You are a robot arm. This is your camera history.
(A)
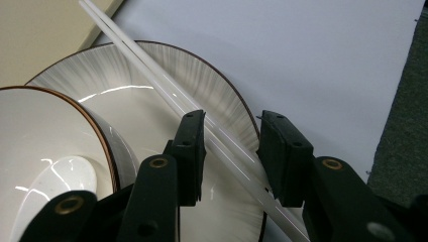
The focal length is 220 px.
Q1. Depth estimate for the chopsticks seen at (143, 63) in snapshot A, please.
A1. 17.3 centimetres

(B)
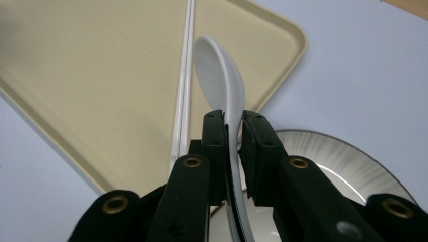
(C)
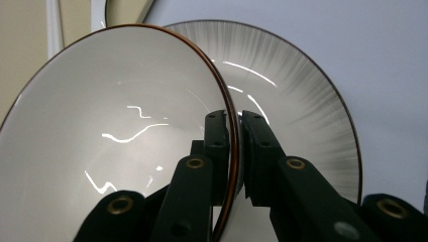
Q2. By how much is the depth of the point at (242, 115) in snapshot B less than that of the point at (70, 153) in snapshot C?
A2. 5.4 centimetres

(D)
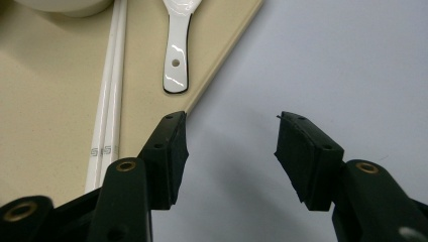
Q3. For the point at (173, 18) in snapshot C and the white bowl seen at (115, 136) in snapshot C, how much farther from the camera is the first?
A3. 3.3 centimetres

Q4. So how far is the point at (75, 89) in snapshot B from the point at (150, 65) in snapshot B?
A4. 10.1 centimetres

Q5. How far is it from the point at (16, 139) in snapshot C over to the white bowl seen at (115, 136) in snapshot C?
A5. 6.8 centimetres

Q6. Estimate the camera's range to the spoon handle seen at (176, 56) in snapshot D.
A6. 19.3 centimetres

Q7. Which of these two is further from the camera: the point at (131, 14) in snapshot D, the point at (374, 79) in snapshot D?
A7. the point at (131, 14) in snapshot D

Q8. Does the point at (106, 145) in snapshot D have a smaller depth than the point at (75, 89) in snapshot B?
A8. yes

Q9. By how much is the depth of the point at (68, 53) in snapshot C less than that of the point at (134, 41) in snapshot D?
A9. 6.2 centimetres

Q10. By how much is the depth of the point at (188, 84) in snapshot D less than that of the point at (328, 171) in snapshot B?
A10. 3.3 centimetres

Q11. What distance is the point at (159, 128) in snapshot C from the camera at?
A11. 19.4 centimetres

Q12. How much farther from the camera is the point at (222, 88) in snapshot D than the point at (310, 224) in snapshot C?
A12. 14.0 centimetres

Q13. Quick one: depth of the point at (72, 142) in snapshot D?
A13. 18.1 centimetres

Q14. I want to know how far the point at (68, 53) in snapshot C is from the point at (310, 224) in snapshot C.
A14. 17.1 centimetres

